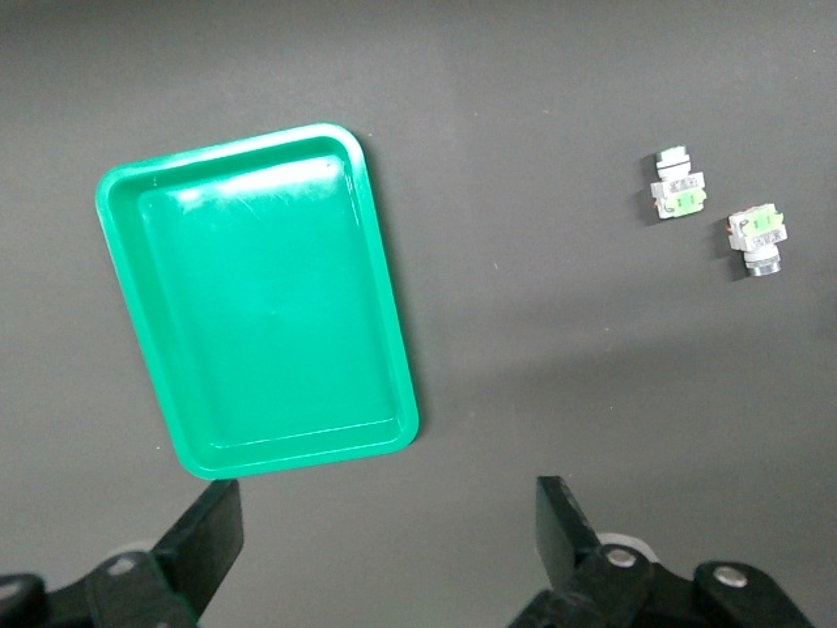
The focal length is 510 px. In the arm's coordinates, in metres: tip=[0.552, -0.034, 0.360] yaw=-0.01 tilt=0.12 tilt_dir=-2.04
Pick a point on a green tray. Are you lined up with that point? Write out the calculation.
Green tray: at (245, 245)
Where the gripper would land: (430, 312)
Offset right in the image ≈ -0.188 m
Offset up in the image ≈ 0.071 m
Image right, in the arm's axes = (cos(yaw), sin(yaw)) = (cos(-0.01), sin(-0.01)) = (1.000, -0.010)
Image up, in the arm's axes = (-sin(yaw), cos(yaw)) = (0.010, 1.000)
Move = offset right × image right + offset up × image up = -0.188 × (1.000, -0.010) + 0.071 × (0.010, 1.000) = (-0.187, 0.073) m
New position = tip + move = (0.552, -0.034) + (-0.187, 0.073) = (0.365, 0.039) m
Length of the move = √((-0.187)² + 0.073²) = 0.201 m
Lined up (within 0.02 m)? 0.201 ≥ 0.02, so no
